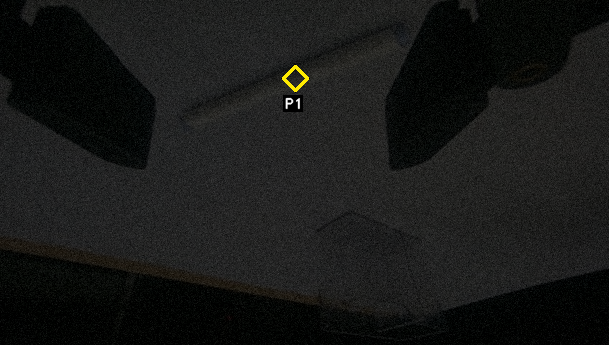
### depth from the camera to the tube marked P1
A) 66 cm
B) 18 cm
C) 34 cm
B) 18 cm

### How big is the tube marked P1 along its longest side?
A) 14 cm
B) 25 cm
A) 14 cm

